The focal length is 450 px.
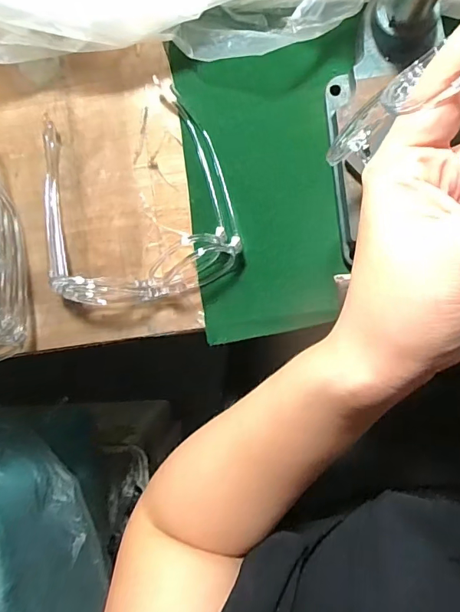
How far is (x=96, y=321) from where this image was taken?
1.232ft

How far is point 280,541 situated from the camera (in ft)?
0.90

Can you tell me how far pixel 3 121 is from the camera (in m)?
0.36

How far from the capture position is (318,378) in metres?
0.18

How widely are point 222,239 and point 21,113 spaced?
0.20 metres

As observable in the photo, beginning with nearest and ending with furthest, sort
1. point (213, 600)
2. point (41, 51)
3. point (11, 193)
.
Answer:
1. point (213, 600)
2. point (41, 51)
3. point (11, 193)

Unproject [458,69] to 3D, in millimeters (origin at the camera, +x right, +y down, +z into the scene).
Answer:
(73, -75, 127)

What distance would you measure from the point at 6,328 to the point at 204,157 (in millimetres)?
200

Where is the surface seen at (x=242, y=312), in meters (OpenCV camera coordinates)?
(0.010, 0.003, 0.351)

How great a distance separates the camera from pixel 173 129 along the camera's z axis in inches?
13.53

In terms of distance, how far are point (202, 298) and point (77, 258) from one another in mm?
108

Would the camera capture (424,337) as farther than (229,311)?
No

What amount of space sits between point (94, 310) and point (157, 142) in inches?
5.66

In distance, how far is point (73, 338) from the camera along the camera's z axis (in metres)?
0.38

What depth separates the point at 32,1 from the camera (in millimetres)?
293

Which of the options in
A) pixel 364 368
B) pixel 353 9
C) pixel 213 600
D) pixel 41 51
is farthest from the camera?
pixel 41 51

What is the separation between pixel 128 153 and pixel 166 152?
3.2cm

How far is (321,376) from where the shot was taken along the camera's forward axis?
180 mm

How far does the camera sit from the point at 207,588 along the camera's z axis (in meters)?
0.25

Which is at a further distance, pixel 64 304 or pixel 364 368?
pixel 64 304

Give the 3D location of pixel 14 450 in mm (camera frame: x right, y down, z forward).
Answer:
(-274, 179, 635)

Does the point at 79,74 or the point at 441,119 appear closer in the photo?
the point at 441,119

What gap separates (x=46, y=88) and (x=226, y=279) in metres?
0.21
